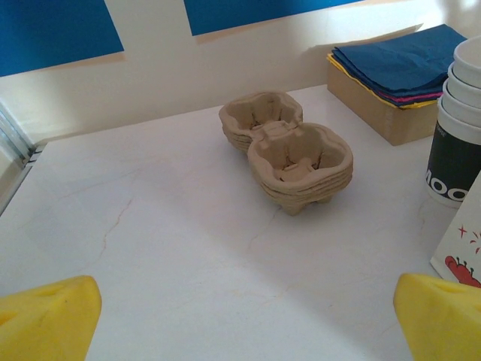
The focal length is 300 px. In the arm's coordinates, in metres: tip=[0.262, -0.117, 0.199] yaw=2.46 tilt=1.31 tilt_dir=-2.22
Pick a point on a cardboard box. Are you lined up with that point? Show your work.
Cardboard box: pixel (400, 125)
Where the gripper would land if it went straight down: below the picture
Error right in the picture: about 0.194 m
Error up in the picture: about 0.302 m
Picture right, in the arm's axes = (cos(yaw), sin(yaw)) = (cos(2.46), sin(2.46)) = (-0.777, 0.630)
Picture up, in the arm's axes = (-sin(yaw), cos(yaw)) = (-0.630, -0.777)
Move = error right * picture right + error up * picture up = 0.194 * (-0.777, 0.630) + 0.302 * (-0.630, -0.777) = (-0.341, -0.112) m
New position = tip + move = (0.262, -0.117) + (-0.341, -0.112) = (-0.079, -0.229) m
Distance to move = sqrt((-0.341)^2 + (-0.112)^2) = 0.359 m
Lined up (within 0.02 m)? 0.359 >= 0.02, so no
